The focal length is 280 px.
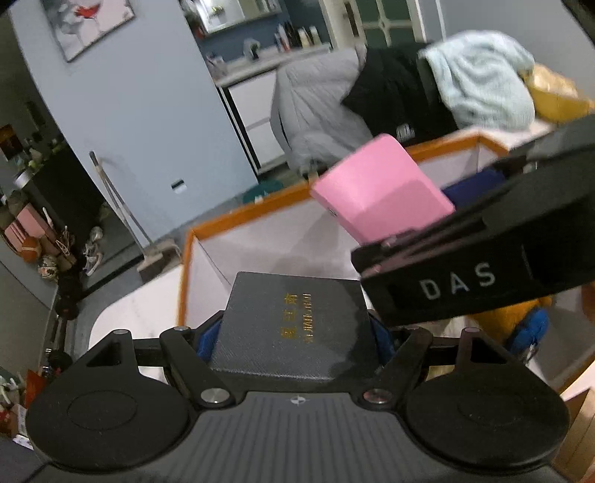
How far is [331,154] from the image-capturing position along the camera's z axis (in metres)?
0.661

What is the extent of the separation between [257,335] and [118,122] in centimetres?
147.6

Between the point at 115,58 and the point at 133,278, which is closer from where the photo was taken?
the point at 115,58

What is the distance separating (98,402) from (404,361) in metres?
0.088

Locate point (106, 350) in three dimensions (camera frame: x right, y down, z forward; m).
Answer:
(-0.068, 0.035, 0.077)

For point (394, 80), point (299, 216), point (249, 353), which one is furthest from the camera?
point (394, 80)

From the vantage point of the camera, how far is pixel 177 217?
152.9 cm

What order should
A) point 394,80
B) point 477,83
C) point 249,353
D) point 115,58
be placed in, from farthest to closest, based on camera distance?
point 115,58 > point 394,80 > point 477,83 > point 249,353

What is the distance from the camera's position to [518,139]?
0.317 metres

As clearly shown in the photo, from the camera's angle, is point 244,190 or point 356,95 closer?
point 356,95

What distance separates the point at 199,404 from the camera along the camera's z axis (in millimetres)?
59

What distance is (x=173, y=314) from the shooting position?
0.980 ft

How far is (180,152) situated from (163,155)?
9.5cm

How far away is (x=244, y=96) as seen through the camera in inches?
49.04

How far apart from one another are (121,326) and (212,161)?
4.134ft

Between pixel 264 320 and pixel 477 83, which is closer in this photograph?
pixel 264 320

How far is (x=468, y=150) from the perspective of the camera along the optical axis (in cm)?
19.6

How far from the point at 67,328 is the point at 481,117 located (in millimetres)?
2365

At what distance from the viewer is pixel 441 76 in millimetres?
401

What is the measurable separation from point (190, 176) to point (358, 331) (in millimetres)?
1506

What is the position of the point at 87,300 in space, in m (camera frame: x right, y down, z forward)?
(-1.524, 0.356, 1.560)

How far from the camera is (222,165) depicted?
143.9cm

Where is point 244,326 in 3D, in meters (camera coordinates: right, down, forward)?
(-0.022, 0.032, 0.112)
